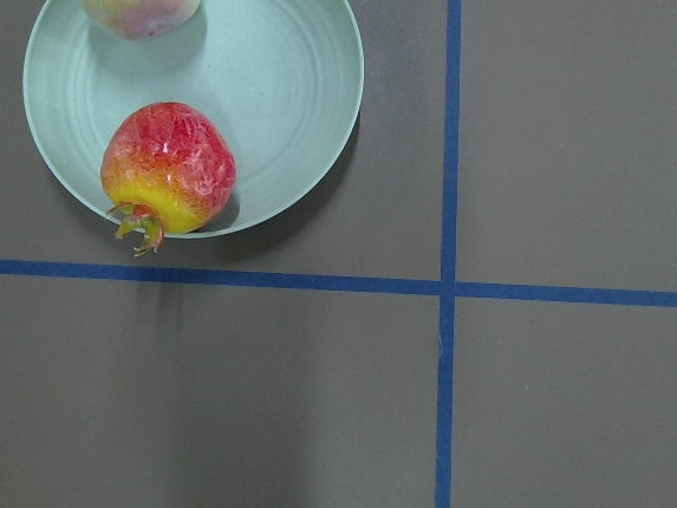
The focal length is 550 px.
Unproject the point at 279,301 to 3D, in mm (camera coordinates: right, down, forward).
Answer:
(-41, 33, 374)

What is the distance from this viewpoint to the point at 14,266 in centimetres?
37.4

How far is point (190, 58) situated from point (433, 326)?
255 mm

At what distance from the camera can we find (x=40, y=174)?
1.248 feet

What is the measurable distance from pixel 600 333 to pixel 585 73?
184 millimetres

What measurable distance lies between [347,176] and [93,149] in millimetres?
177

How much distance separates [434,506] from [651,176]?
0.270 metres

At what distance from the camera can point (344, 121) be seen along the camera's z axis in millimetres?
365

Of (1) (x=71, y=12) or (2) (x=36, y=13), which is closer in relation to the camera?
(1) (x=71, y=12)

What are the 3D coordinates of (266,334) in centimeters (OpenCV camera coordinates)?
(-4.9, 5.5, 37.1)

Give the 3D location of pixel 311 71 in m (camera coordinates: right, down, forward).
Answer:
(-0.019, -0.129, 0.382)

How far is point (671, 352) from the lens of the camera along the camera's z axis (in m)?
0.373

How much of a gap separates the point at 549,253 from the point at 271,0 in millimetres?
266

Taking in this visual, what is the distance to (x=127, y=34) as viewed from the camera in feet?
1.142

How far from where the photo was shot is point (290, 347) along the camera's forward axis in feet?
1.216

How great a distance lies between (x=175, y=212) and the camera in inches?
12.32

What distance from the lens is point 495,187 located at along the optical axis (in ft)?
1.254

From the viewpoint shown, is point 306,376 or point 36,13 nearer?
point 306,376

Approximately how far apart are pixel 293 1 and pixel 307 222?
15.8 cm

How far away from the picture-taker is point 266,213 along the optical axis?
0.362 metres
